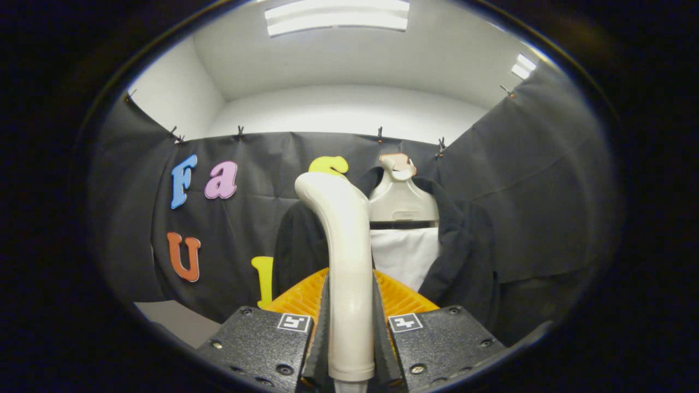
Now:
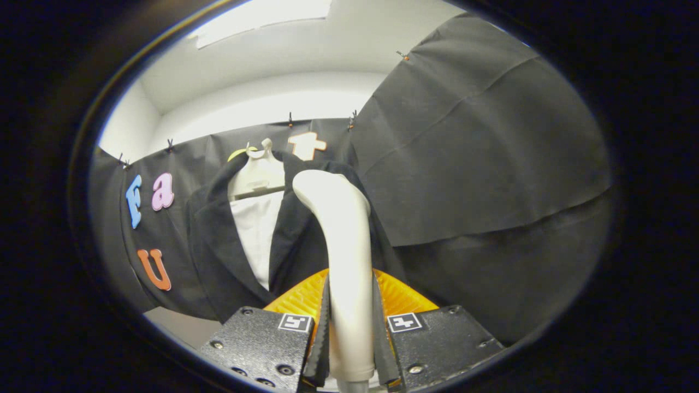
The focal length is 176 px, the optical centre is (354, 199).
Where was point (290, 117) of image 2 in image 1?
[380, 132]
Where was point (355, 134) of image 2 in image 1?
[446, 164]
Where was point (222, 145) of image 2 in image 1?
[304, 147]
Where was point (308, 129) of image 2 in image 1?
[398, 149]
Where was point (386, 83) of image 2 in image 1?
[488, 117]
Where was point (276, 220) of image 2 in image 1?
[430, 262]
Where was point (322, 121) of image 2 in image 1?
[411, 143]
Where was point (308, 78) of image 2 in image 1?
[392, 95]
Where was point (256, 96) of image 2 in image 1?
[339, 103]
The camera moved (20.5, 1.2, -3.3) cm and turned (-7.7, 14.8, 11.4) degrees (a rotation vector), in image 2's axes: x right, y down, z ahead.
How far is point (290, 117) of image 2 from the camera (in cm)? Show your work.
Same point in image 1: (380, 132)
Lens distortion: too large to triangulate
Depth by eye ~ 90.2 cm
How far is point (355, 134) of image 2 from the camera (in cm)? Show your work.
Same point in image 1: (446, 164)
Lens distortion: too large to triangulate
Depth by eye ~ 93.7 cm
